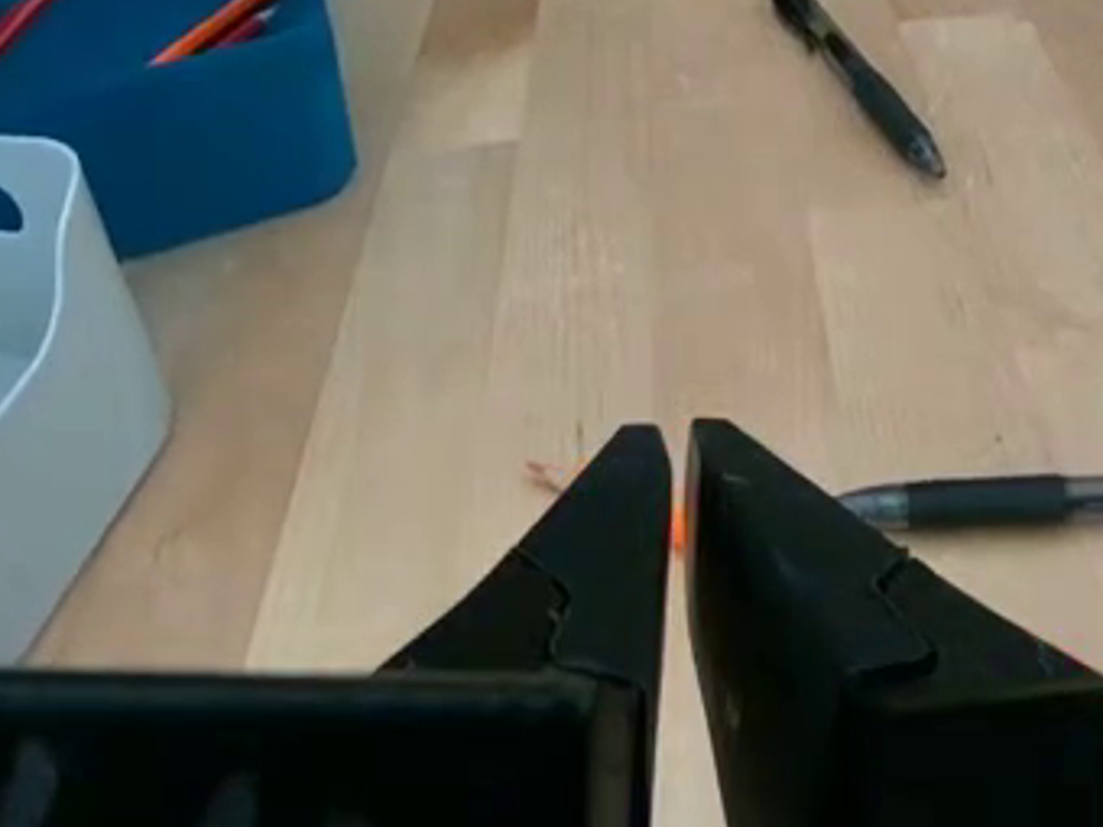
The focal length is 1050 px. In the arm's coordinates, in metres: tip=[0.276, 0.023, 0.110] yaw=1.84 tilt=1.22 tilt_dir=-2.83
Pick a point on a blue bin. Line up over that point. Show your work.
Blue bin: at (215, 144)
Going straight down, the gripper lands: below the image
Gap right in the image ≈ -0.136 m
Gap up in the image ≈ 0.211 m
Image right, in the arm's axes = (cos(yaw), sin(yaw)) = (cos(1.84), sin(1.84)) = (-0.266, 0.964)
Image up, in the arm's axes = (-sin(yaw), cos(yaw)) = (-0.964, -0.266)
Move = gap right * image right + gap up * image up = -0.136 * (-0.266, 0.964) + 0.211 * (-0.964, -0.266) = (-0.167, -0.187) m
Target = tip + move = (0.276, 0.023) + (-0.167, -0.187) = (0.109, -0.164) m
Length of the move = sqrt((-0.167)^2 + (-0.187)^2) = 0.251 m
Lined up to begin with (within 0.02 m)? 0.251 >= 0.02, so no
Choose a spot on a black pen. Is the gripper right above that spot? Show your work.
Black pen: at (806, 17)
Going straight down, the gripper lands: below the image
Gap right in the image ≈ 0.063 m
Gap up in the image ≈ 0.295 m
Image right, in the arm's axes = (cos(yaw), sin(yaw)) = (cos(1.84), sin(1.84)) = (-0.266, 0.964)
Image up, in the arm's axes = (-sin(yaw), cos(yaw)) = (-0.964, -0.266)
Move = gap right * image right + gap up * image up = 0.063 * (-0.266, 0.964) + 0.295 * (-0.964, -0.266) = (-0.301, -0.018) m
Target = tip + move = (0.276, 0.023) + (-0.301, -0.018) = (-0.025, 0.005) m
Length of the move = sqrt((-0.301)^2 + (-0.018)^2) = 0.302 m
Lined up (within 0.02 m)? 0.302 >= 0.02, so no
